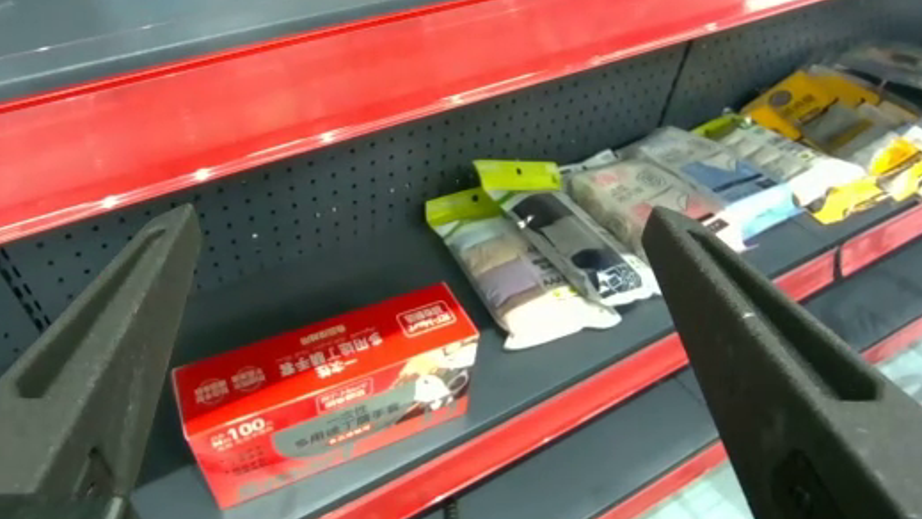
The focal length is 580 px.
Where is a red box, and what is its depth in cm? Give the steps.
Location: (324, 391)
Endpoints: (188, 442), (475, 346)
Size in pixels = √((475 - 188)² + (442 - 346)²) = 303 px
Real size ≈ 23.6 cm
Depth = focal length · real size / size in pixels = 580 · 23.6 / 303 = 45.2 cm
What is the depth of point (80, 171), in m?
0.186
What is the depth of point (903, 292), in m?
1.152
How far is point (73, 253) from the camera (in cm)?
58.5
